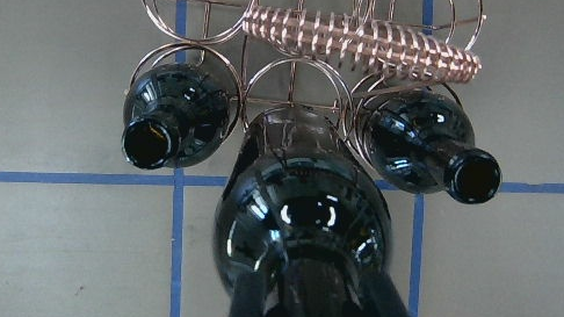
> How far should the jaws open to grab the bottle at pixel (180, 95)? (in mm) A rough figure will do.
68
